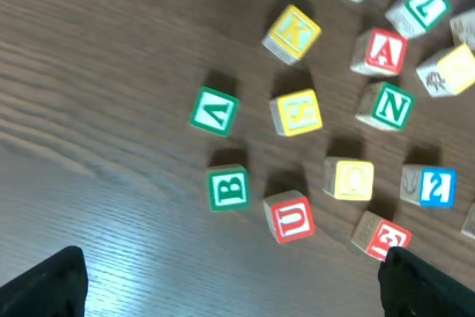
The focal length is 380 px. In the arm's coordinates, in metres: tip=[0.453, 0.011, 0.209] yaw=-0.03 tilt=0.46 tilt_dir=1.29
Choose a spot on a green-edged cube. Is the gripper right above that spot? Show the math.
Green-edged cube: at (216, 105)
Going straight down, the gripper lands at: (196, 174)
Offset right in the picture ≈ 0.013 m
Offset up in the picture ≈ 0.053 m
Picture right, in the arm's axes = (cos(yaw), sin(yaw)) = (cos(-0.03), sin(-0.03)) = (1.000, -0.030)
Picture up, in the arm's axes = (-sin(yaw), cos(yaw)) = (0.030, 1.000)
Move = offset right × picture right + offset up × picture up = 0.013 × (1.000, -0.030) + 0.053 × (0.030, 1.000) = (0.015, 0.053) m
Target = tip + move = (0.453, 0.011) + (0.015, 0.053) = (0.468, 0.064) m
Length of the move = √(0.015² + 0.053²) = 0.055 m
Lined up (within 0.02 m)? 0.055 ≥ 0.02, so no
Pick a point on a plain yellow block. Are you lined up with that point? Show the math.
Plain yellow block: at (460, 69)
Going straight down, the gripper lands at: (196, 174)
Offset right in the picture ≈ 0.208 m
Offset up in the picture ≈ 0.085 m
Picture right, in the arm's axes = (cos(yaw), sin(yaw)) = (cos(-0.03), sin(-0.03)) = (1.000, -0.030)
Picture up, in the arm's axes = (-sin(yaw), cos(yaw)) = (0.030, 1.000)
Move = offset right × picture right + offset up × picture up = 0.208 × (1.000, -0.030) + 0.085 × (0.030, 1.000) = (0.211, 0.079) m
Target = tip + move = (0.453, 0.011) + (0.211, 0.079) = (0.664, 0.090) m
Length of the move = √(0.211² + 0.079²) = 0.225 m
Lined up (within 0.02 m)? 0.225 ≥ 0.02, so no
